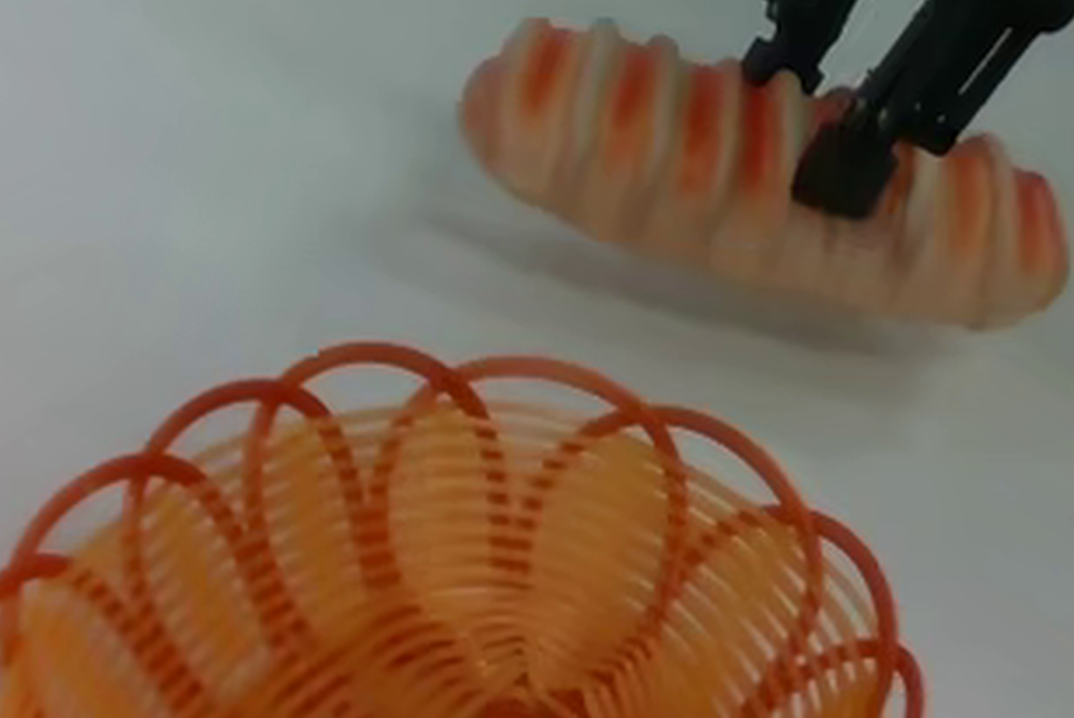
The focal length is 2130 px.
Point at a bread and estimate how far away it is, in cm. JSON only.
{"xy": [624, 127], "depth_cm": 45.9}
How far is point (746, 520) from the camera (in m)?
0.38
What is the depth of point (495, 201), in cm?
51.7
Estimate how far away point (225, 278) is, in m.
0.46
